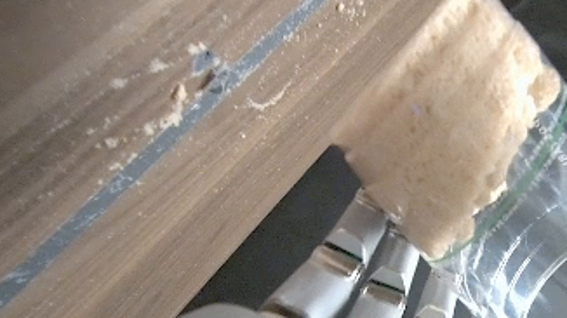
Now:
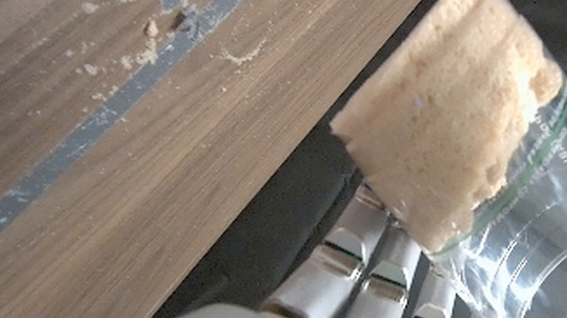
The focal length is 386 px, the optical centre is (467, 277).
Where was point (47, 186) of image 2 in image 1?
[50, 261]
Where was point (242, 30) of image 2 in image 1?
[269, 78]
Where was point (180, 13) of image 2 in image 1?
[210, 72]
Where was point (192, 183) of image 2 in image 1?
[199, 227]
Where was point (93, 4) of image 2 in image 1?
[121, 79]
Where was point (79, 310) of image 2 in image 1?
out of view
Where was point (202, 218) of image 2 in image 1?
[204, 255]
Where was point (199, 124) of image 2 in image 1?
[214, 171]
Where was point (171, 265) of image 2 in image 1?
[167, 304]
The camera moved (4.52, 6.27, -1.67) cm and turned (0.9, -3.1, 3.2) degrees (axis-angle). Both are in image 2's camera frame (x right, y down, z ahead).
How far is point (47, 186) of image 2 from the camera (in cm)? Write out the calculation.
Match in image 1: (50, 261)
Lens distortion: small, but non-square pixels can throw off triangulation
Depth by eye ≈ 25.1 cm
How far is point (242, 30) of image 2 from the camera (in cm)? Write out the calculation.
Match in image 1: (269, 78)
Lens distortion: small, but non-square pixels can throw off triangulation
Depth by eye ≈ 32.4 cm
